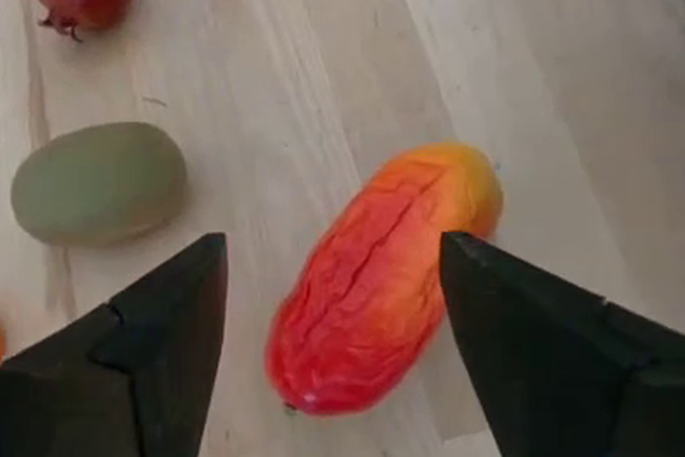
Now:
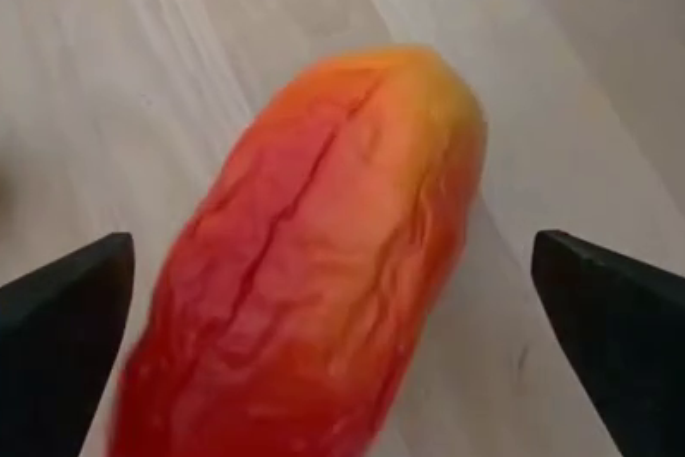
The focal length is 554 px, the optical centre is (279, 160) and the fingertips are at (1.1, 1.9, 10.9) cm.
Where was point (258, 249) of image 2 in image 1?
[362, 259]
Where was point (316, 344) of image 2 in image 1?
[389, 312]
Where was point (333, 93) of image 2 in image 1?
[413, 178]
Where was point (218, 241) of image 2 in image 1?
[341, 251]
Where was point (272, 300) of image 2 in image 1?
[368, 287]
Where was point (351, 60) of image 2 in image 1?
[426, 155]
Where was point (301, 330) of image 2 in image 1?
[382, 304]
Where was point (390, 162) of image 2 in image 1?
[441, 223]
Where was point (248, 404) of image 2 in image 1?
[351, 336]
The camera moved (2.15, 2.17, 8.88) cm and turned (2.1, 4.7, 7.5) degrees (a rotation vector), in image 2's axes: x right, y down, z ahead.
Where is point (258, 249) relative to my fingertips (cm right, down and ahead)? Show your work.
In image 1: (362, 259)
Lens distortion: small
Corrected for the turn = (362, 259) rotated by (-2.1, -4.7, -7.5) degrees = (330, 270)
Disparity in x = 330 − 258 = 72 px
Pixels from centre = 330 − 279 = 51 px
Depth = (focal length × move right − pixels from centre × move ahead) ÷ disparity = (554 × 2.15 − 51 × 8.88) ÷ 72 = (1191.1 − 452.88) ÷ 72 = 738.22 ÷ 72 = 10.3 cm
Right of the camera = (x − centre x) × depth ÷ focal length = (258 − 279) × 10.3 ÷ 554 = -0.4 cm
Down from the camera = (y − centre y) × depth ÷ focal length = (249 − 160) × 10.3 ÷ 554 = 1.7 cm
From the fingertips = (right, down, depth) − fingertips = (-0.4, 1.7, 10.3) − (1.1, 1.9, 10.9) = (-1.5, -0.2, -0.6) cm
Would closing now pinch that exact spot? yes
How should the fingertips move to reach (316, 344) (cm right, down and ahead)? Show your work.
In image 1: (389, 312)
Lens distortion: small
Corrected for the turn = (389, 312) rotated by (-2.1, -4.7, -7.5) degrees = (363, 319)
Disparity in x = 363 − 316 = 47 px
Pixels from centre = 363 − 279 = 84 px
Depth = (focal length × move right − pixels from centre × move ahead) ÷ disparity = (554 × 2.15 − 84 × 8.88) ÷ 47 = (1191.1 − 745.92) ÷ 47 = 445.18 ÷ 47 = 9.5 cm
Right of the camera = (x − centre x) × depth ÷ focal length = (316 − 279) × 9.5 ÷ 554 = 0.6 cm
Down from the camera = (y − centre y) × depth ÷ focal length = (344 − 160) × 9.5 ÷ 554 = 3.2 cm
From the fingertips = (right, down, depth) − fingertips = (0.6, 3.2, 9.5) − (1.1, 1.9, 10.9) = (-0.5, 1.3, -1.4) cm
Would closing now pinch that exact spot? yes
